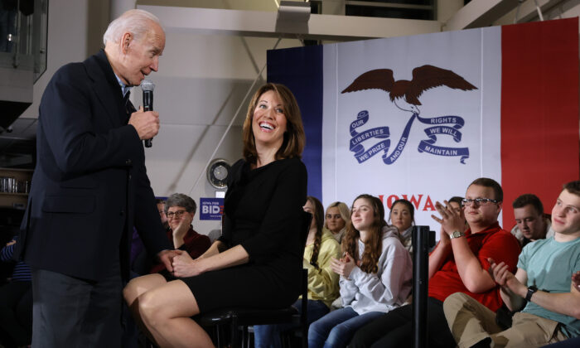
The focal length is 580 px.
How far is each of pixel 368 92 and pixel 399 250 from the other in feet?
10.6

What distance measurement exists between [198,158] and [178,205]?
425cm

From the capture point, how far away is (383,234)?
3.60 metres

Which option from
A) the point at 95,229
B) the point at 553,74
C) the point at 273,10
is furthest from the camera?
the point at 273,10

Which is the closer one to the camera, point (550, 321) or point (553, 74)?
point (550, 321)

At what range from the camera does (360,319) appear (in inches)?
135

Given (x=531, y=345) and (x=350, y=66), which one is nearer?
(x=531, y=345)

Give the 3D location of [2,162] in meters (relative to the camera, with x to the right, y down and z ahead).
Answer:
(-5.25, -0.20, 10.62)

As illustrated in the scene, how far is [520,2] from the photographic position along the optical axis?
6574 mm

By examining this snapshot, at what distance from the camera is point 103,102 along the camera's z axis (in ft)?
6.11

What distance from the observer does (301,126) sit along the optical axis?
7.30 ft

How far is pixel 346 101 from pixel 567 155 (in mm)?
2357

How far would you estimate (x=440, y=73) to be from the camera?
6055mm

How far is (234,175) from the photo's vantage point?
219 cm

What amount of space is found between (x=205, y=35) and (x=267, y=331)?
6169 mm

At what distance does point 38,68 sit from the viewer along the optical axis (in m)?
6.01

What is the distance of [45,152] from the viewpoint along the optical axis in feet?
5.90

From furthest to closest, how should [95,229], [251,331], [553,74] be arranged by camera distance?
[553,74] > [251,331] > [95,229]

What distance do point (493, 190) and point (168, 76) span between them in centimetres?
666

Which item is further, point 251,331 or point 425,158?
point 425,158

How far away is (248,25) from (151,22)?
5932 mm

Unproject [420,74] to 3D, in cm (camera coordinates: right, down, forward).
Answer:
(138, -105, 616)

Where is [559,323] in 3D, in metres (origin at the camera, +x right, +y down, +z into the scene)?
(1.09, 0.61, 2.36)
